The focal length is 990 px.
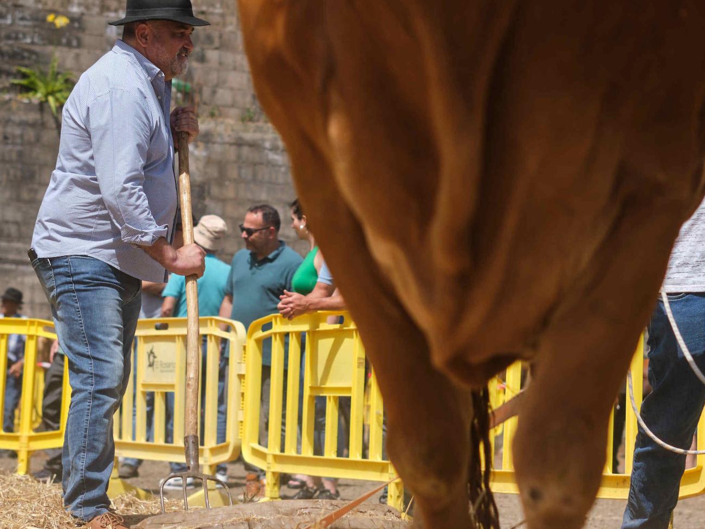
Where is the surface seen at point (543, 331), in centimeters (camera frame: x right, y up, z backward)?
(35, -12, -179)

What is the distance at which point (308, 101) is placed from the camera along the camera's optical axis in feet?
5.95

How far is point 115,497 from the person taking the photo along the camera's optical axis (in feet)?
18.1

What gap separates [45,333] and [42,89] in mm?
8655

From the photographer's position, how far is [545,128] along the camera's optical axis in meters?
1.52

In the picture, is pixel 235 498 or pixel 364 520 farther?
pixel 235 498

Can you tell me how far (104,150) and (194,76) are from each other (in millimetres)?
12106

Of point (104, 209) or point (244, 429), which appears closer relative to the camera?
point (104, 209)

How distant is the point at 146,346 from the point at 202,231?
4.39ft

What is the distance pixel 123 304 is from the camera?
4.40 metres

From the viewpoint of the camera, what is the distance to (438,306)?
1.73m

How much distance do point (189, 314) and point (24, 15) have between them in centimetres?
1237

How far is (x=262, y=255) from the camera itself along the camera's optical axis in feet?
25.0

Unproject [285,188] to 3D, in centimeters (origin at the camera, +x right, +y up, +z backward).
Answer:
(-105, 119, -1548)

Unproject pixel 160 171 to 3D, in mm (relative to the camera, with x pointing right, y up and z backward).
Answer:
(-868, 423, -4472)

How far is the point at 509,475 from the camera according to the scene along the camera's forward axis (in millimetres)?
5156

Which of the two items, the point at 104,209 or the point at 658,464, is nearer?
the point at 658,464

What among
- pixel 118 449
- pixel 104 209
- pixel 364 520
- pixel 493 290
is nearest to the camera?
pixel 493 290

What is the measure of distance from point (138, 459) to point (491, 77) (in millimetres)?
7213

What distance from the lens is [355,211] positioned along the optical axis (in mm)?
1852

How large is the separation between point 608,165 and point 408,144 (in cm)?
32

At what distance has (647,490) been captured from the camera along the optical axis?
3578 millimetres

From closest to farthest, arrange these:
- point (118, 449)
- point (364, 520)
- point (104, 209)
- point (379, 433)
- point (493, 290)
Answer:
1. point (493, 290)
2. point (364, 520)
3. point (104, 209)
4. point (379, 433)
5. point (118, 449)
